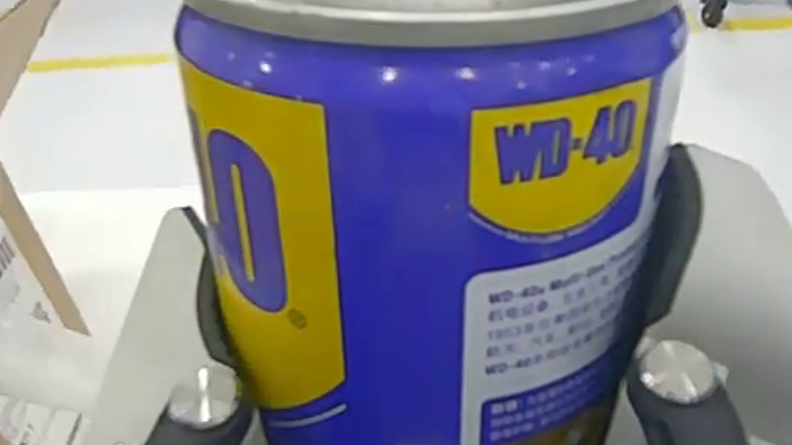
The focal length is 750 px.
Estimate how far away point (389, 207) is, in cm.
7.8
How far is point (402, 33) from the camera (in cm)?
7.2
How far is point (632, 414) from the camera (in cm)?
8.4
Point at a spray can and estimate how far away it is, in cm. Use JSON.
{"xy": [428, 47], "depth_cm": 7.3}
